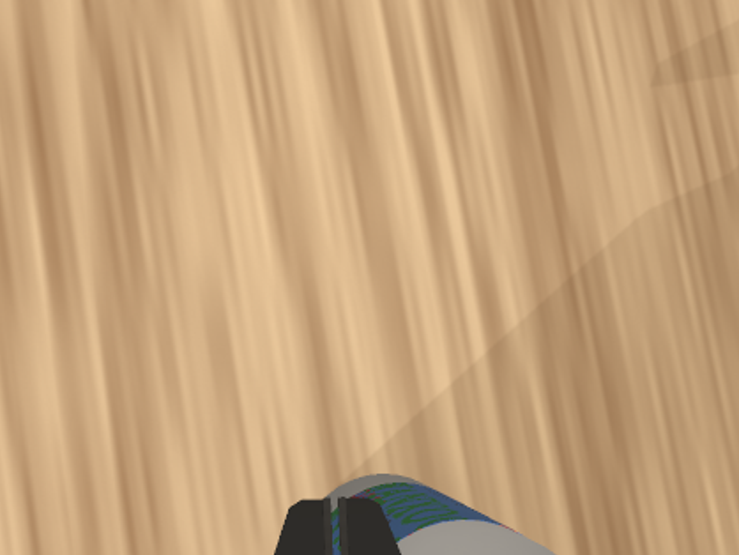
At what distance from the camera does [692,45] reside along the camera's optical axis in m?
0.233

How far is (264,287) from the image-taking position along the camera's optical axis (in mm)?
200

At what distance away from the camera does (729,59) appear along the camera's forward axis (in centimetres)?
23.5

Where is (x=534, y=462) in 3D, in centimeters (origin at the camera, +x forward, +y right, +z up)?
(21.1, 4.1, -4.7)

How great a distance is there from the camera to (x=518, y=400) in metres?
0.212

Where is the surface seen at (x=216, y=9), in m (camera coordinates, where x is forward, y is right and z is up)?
(0.204, -0.039, 0.067)

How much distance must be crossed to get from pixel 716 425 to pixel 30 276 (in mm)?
178

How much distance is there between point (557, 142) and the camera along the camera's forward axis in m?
0.221

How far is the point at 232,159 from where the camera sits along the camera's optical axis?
201 millimetres

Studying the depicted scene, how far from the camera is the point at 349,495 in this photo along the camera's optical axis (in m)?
0.187

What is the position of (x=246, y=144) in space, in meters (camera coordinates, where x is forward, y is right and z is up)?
(0.202, -0.031, 0.033)

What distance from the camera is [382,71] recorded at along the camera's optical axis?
21.2 cm

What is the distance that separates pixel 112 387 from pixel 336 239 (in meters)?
0.065

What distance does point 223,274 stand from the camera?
198 mm
